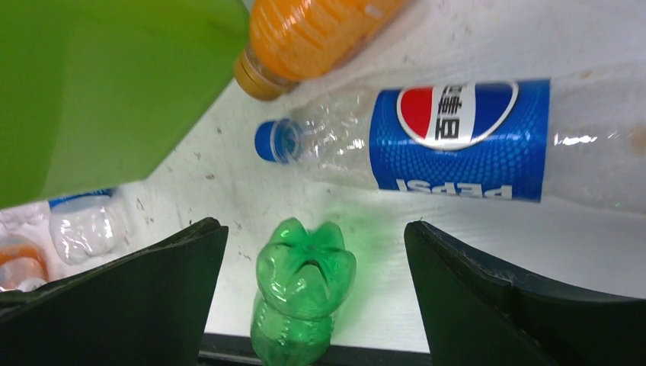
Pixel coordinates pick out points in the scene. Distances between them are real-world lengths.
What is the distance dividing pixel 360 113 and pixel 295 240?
0.083 meters

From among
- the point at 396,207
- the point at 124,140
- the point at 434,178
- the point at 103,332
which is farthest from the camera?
the point at 124,140

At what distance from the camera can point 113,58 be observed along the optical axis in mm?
185

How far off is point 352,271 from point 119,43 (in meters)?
0.182

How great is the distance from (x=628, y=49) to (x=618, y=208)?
0.076 m

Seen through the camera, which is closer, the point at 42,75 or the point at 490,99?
the point at 490,99

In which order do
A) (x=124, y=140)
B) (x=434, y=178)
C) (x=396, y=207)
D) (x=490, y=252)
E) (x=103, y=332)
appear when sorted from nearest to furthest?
(x=103, y=332)
(x=434, y=178)
(x=490, y=252)
(x=396, y=207)
(x=124, y=140)

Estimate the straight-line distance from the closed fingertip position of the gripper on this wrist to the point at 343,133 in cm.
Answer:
5.7

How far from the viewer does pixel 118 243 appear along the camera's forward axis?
1.263 feet

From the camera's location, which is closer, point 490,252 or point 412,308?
point 490,252

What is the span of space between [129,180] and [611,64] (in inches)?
15.06

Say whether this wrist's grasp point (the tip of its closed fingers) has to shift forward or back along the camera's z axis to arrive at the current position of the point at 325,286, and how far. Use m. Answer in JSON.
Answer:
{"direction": "forward", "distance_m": 0.038}

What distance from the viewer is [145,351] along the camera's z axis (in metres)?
0.082

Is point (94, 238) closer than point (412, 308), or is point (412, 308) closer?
point (412, 308)

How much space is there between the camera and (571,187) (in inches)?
5.50

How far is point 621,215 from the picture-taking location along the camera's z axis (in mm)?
166

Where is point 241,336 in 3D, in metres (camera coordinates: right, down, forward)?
(-0.077, 0.150, 0.319)

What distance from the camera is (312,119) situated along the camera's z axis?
204mm

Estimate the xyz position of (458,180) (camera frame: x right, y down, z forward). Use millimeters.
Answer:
(64, -1, 152)

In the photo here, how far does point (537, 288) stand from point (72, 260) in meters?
0.424

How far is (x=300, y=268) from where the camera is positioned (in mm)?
188

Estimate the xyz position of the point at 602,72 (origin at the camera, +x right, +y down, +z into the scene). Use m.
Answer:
(0.139, -0.054, 0.161)

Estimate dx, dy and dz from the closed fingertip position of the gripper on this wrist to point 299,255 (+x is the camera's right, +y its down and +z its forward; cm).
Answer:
(-1.0, 2.4, 4.3)

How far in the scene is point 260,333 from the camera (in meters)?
0.214

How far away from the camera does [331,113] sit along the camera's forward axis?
19.2 centimetres

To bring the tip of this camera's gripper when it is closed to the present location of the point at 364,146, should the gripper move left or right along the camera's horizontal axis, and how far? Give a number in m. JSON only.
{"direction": "right", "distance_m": 0.026}

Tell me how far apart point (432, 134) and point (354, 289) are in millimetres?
145
